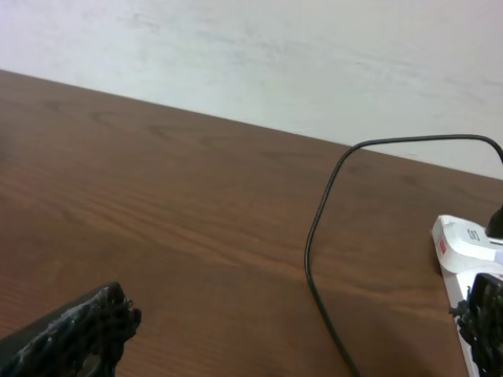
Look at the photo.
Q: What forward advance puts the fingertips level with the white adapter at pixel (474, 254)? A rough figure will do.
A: The remaining forward travel before the fingers are even with the white adapter at pixel (474, 254) is 19 centimetres.
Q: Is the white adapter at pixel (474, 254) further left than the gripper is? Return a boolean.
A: False
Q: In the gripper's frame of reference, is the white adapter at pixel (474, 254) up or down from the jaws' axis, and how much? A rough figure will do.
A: The up/down move of the end effector in its own frame that lines it up with the white adapter at pixel (474, 254) is 12 centimetres down.
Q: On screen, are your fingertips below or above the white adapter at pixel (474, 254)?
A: The fingertips appear below the white adapter at pixel (474, 254) in the photo.
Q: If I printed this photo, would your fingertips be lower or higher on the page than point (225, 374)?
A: The fingertips are higher in the photo.
